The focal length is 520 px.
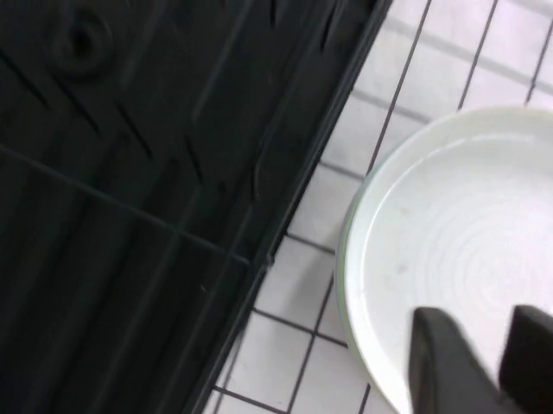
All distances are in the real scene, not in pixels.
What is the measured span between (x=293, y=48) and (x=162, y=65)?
2.97 inches

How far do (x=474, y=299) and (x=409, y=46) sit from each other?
169 mm

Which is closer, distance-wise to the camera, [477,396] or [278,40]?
[477,396]

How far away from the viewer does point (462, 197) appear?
32.2 centimetres

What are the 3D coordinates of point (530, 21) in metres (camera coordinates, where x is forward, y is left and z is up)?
(0.360, -0.171, 0.130)

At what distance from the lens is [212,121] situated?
0.298 metres

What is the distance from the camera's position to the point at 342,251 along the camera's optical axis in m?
0.292

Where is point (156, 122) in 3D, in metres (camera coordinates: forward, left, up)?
(0.296, 0.068, 0.051)

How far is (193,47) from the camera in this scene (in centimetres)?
30.2

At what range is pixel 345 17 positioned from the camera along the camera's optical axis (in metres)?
0.310

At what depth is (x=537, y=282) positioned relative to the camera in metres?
0.323

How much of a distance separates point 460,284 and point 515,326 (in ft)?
0.704

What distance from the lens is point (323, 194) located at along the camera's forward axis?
32.7 centimetres

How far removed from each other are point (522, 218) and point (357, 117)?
0.392 ft

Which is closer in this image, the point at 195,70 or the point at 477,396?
the point at 477,396

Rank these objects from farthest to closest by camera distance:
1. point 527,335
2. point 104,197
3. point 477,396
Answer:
point 104,197, point 527,335, point 477,396

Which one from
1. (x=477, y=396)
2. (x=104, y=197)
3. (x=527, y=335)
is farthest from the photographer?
(x=104, y=197)

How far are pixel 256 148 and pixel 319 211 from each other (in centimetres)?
5.9

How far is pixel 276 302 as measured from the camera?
315mm

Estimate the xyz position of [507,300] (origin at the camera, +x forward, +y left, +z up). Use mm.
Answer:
(320, -138, -54)

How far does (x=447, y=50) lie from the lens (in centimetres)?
35.0

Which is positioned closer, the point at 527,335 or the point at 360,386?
the point at 527,335

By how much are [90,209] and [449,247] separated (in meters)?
0.211
